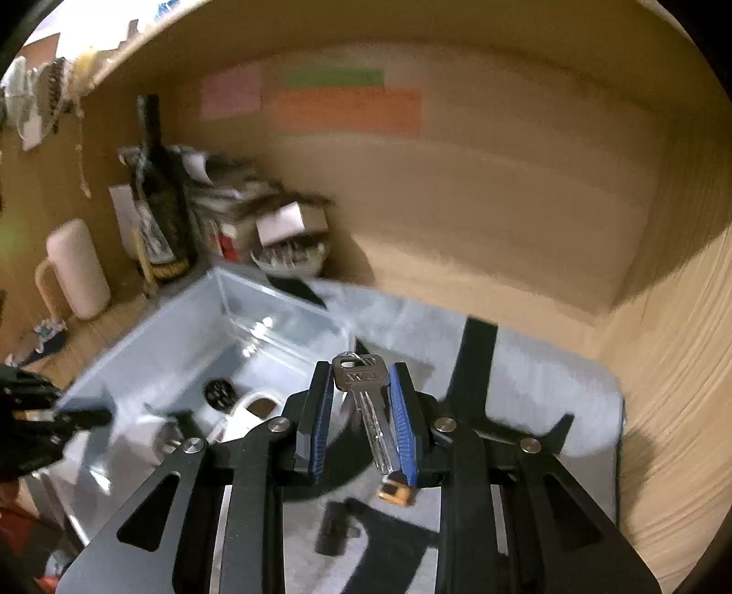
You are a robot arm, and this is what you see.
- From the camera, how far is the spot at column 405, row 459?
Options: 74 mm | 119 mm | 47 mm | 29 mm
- 74 mm
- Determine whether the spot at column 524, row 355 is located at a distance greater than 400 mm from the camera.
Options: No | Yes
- No
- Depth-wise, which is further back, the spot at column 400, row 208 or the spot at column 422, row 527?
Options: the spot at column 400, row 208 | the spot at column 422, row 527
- the spot at column 400, row 208
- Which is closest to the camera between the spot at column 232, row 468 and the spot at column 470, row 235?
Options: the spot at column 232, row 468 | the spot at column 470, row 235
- the spot at column 232, row 468
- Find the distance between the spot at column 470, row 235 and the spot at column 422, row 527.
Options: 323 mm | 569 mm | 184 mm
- 323 mm
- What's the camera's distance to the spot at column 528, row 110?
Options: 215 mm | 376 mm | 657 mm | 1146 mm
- 215 mm
